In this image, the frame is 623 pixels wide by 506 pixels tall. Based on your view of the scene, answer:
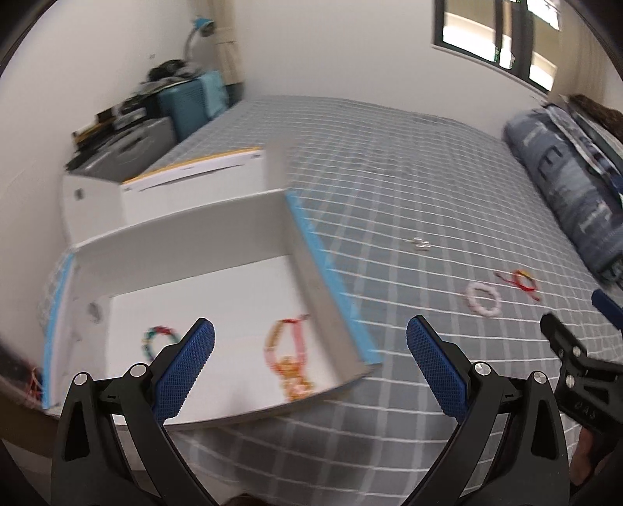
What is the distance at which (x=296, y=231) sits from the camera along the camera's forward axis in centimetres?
28.6

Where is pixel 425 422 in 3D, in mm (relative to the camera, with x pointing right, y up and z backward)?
(133, -191, -202)

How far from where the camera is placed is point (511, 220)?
484 millimetres

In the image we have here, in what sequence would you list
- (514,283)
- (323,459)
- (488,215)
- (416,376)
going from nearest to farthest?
(323,459), (416,376), (514,283), (488,215)

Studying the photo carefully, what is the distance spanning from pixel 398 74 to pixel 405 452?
1.277 m

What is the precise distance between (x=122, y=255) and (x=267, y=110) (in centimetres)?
94.1

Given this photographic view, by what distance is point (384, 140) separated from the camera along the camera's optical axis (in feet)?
2.552

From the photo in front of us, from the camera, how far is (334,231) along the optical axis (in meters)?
0.423

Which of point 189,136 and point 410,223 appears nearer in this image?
point 410,223

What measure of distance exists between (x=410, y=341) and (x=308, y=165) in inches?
23.28

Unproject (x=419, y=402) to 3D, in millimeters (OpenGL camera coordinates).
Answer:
(128, -172, -221)

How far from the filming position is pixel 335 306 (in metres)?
0.204

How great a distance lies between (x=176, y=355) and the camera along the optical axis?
0.075 meters

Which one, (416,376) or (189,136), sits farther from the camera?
(189,136)

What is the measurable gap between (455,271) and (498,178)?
0.623m

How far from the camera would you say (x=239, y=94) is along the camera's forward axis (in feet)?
3.578

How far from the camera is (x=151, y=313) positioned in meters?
0.292
